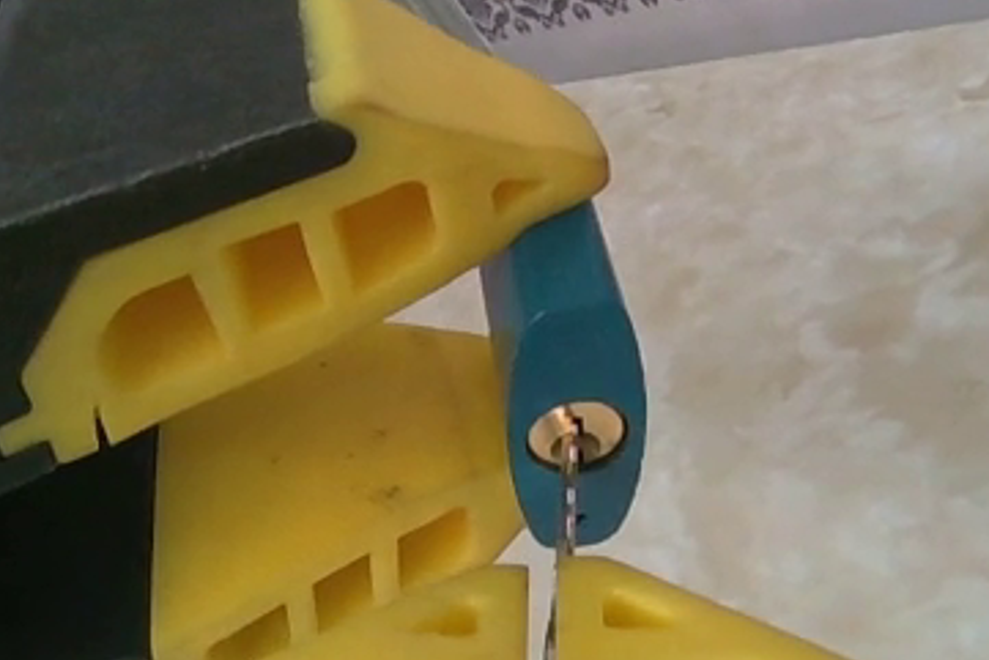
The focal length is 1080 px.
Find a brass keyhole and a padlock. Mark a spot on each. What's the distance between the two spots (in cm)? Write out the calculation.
Brass keyhole: at (584, 423), depth ≈ 11.3 cm
Padlock: at (571, 338), depth ≈ 10.7 cm
Offset across the image ≈ 1.0 cm
Depth offset = 11.3 − 10.7 = 0.6 cm
Distance = √(offset across the image² + depth offset²) = √(1.0² + 0.6²) = 1.2 cm
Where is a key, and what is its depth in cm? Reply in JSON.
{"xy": [571, 513], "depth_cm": 11.6}
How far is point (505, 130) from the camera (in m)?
0.109
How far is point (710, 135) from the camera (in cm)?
61.6
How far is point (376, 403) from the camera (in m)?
0.138
